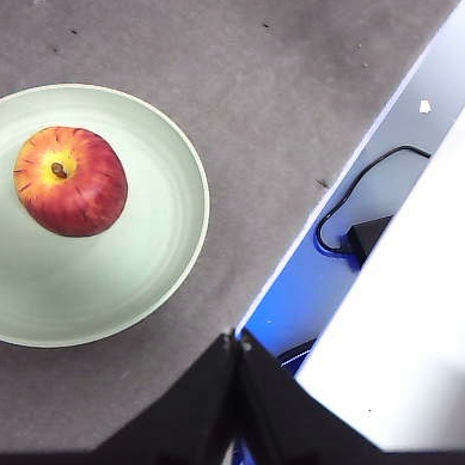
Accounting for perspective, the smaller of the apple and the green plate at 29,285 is the apple.
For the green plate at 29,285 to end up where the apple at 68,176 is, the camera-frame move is 1.3 inches right, 2.9 inches up and 0.7 inches back.
